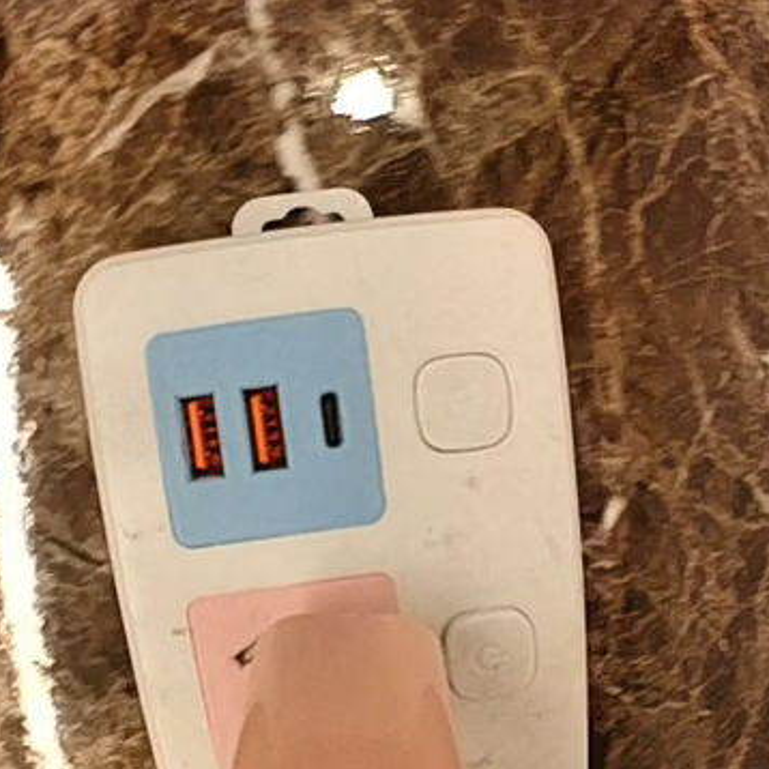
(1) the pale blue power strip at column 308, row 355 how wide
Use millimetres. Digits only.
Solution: 35
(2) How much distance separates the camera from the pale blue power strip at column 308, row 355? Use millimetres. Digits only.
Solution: 116
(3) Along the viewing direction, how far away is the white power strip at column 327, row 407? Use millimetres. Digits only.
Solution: 117
